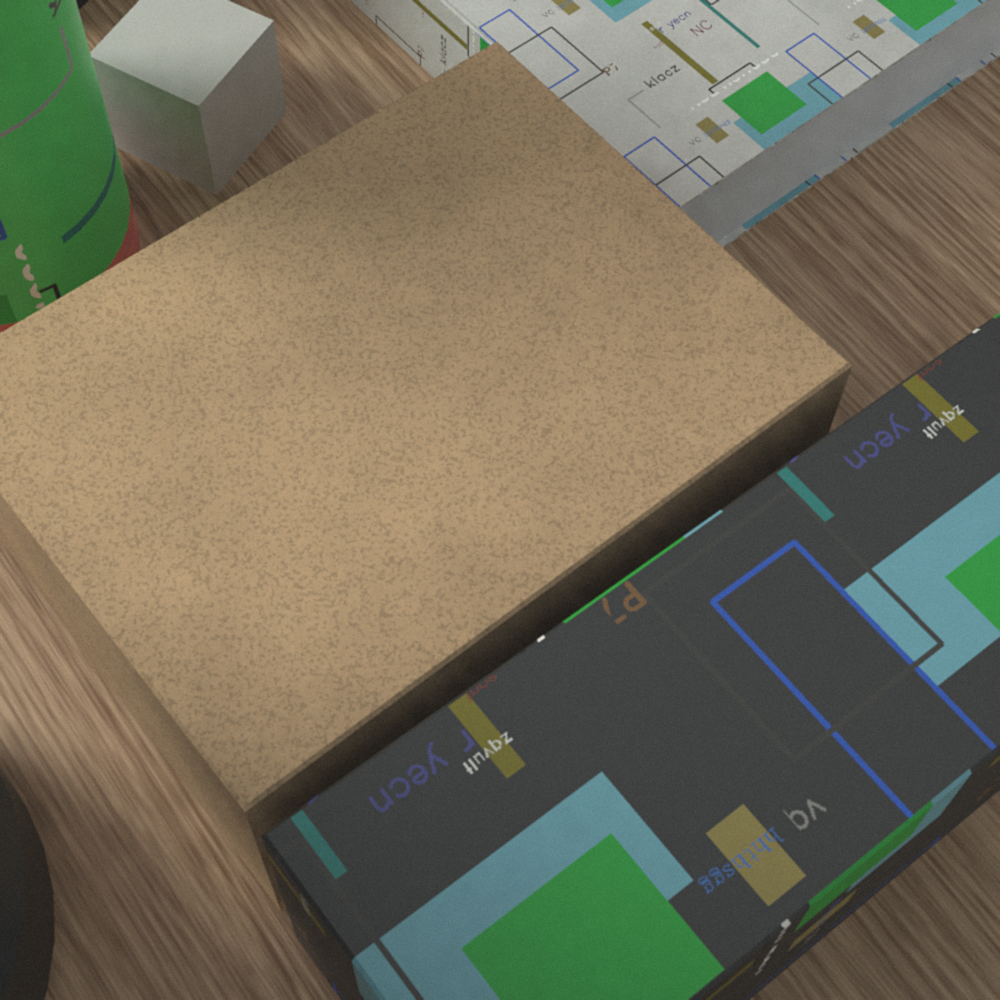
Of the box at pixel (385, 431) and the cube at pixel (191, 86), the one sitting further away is the cube.
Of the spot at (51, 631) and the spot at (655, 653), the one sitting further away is the spot at (51, 631).
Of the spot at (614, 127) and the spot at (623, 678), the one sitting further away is the spot at (614, 127).
